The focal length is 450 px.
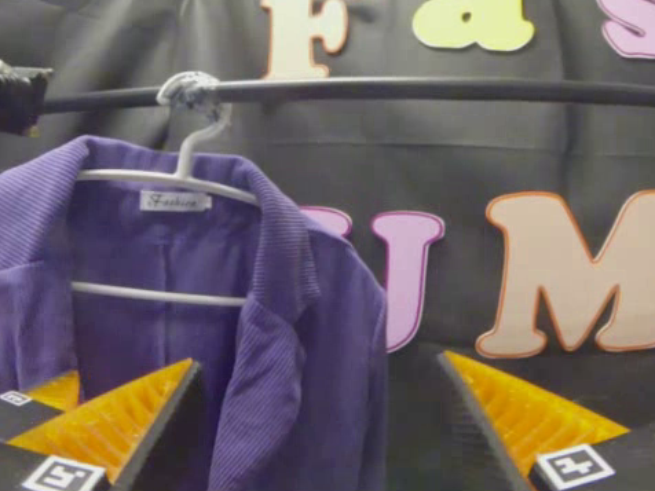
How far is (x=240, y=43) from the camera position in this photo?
2.855 ft

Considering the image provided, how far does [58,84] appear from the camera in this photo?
2.141ft

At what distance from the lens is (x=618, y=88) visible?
0.784 feet

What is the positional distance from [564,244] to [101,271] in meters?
0.603

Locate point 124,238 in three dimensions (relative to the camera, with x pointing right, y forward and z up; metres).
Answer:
(-0.137, 0.276, 0.002)

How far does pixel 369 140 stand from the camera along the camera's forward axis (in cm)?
71.9

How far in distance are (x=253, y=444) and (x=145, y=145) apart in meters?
0.717

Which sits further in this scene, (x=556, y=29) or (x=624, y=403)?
(x=556, y=29)

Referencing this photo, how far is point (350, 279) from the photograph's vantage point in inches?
14.93

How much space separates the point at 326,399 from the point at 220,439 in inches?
4.94

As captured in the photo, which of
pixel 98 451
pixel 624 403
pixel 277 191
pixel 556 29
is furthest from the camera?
pixel 556 29

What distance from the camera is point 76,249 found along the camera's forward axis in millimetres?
253

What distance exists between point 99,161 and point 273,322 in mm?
180

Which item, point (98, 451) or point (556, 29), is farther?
point (556, 29)

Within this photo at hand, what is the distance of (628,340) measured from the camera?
56.3cm

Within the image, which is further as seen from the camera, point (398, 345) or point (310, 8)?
point (310, 8)

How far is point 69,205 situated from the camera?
25.4 cm

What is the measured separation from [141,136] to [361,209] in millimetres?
466

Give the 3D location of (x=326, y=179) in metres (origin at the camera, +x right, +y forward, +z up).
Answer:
(-0.001, 0.739, 0.127)

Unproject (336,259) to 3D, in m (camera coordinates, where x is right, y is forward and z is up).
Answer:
(0.008, 0.372, -0.014)

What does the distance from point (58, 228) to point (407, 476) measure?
70.2 centimetres

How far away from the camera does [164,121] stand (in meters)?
0.836

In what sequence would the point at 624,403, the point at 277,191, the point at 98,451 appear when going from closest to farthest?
1. the point at 98,451
2. the point at 277,191
3. the point at 624,403
